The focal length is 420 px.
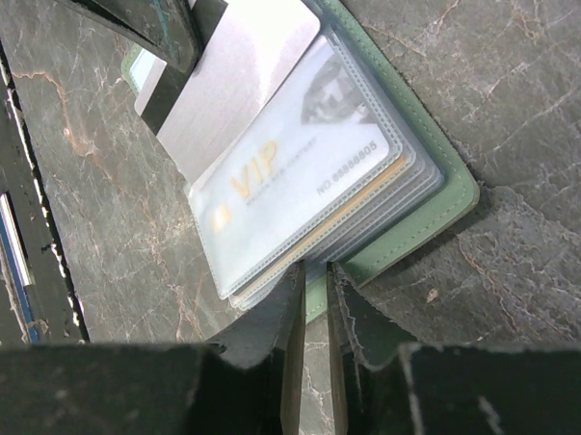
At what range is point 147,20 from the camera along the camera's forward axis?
16.5cm

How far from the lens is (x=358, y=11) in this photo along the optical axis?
0.483ft

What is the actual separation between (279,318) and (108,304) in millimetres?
197

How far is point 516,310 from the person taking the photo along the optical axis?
126 millimetres

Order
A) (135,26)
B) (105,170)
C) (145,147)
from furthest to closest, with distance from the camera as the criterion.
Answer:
(105,170)
(145,147)
(135,26)

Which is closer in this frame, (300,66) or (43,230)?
(300,66)

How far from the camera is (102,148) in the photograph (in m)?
0.244

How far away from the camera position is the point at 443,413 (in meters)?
0.030

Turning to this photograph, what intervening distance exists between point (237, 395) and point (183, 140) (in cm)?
15.2

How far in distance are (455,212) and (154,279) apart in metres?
0.165

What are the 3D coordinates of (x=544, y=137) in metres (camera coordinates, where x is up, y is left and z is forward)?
(0.024, -0.075, 0.117)

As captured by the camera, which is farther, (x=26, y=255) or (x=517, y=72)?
(x=26, y=255)

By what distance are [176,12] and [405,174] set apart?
0.106 meters

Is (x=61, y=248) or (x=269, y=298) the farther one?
(x=61, y=248)

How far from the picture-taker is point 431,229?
129mm

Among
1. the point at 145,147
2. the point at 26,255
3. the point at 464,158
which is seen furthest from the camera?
the point at 26,255

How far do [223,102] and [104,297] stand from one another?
15.6 cm

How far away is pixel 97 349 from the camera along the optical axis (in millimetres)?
35

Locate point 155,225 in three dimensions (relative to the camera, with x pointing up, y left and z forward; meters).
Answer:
(-0.004, 0.070, 0.223)

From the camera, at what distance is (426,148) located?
0.434 feet

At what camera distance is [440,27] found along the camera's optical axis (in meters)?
0.131

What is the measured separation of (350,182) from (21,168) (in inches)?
10.47

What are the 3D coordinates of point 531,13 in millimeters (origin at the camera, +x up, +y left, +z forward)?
(59, -70, 116)
